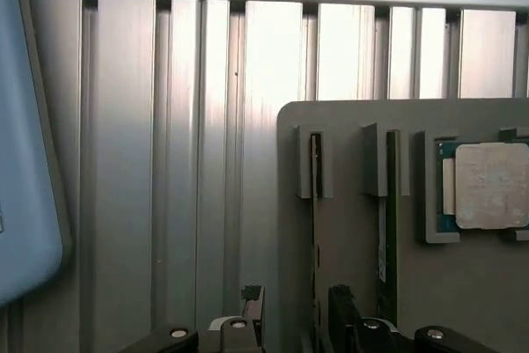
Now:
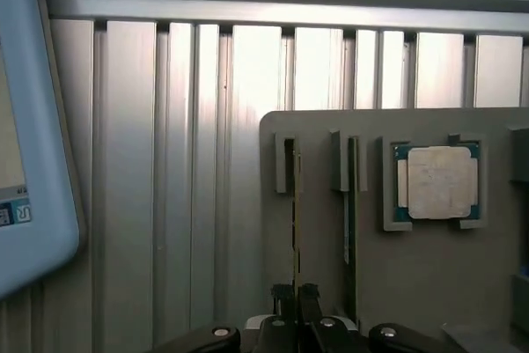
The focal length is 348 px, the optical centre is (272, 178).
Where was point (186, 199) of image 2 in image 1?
[190, 205]
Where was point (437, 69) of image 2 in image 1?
[485, 53]
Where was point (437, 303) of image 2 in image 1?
[487, 328]
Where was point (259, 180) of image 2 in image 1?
[276, 182]
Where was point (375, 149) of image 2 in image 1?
[415, 146]
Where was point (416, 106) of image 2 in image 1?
[460, 96]
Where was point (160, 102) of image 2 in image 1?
[160, 91]
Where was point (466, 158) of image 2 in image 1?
[525, 157]
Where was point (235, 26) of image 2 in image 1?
[248, 3]
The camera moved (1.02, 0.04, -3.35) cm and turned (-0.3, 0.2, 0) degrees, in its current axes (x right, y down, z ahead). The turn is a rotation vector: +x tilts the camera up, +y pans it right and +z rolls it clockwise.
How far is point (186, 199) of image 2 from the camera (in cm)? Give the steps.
Same point in image 1: (190, 205)
Lens distortion: small
With the camera's turn undone = (190, 205) rotated by (0.3, -0.2, 0) degrees = (189, 203)
Shift in y = 203 - 199 = 4 px, too small to triangulate
Estimated depth: about 22.3 cm
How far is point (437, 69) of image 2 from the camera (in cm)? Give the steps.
Same point in image 1: (485, 53)
Lens distortion: small
With the camera's turn undone = (485, 53) rotated by (0.3, -0.2, 0) degrees = (484, 51)
Shift in x = 484 - 437 = 47 px
Pixels from centre = 484 - 272 = 212 px
Depth = (focal length * move right - pixels from centre * move ahead) / shift = (348 * 1.02 - 212 * (-3.35)) / 47 = (354.96 - (-710.2)) / 47 = 1065.16 / 47 = 22.7 cm
